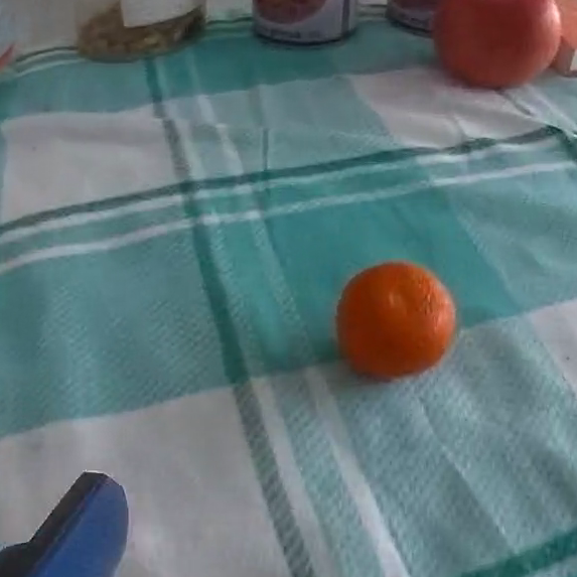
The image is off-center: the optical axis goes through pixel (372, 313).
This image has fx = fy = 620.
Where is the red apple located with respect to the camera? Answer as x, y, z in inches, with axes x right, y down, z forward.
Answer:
(2.5, -5.4, 11.0)
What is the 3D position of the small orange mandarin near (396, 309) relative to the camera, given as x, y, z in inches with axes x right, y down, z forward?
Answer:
(0.3, 0.0, 6.8)
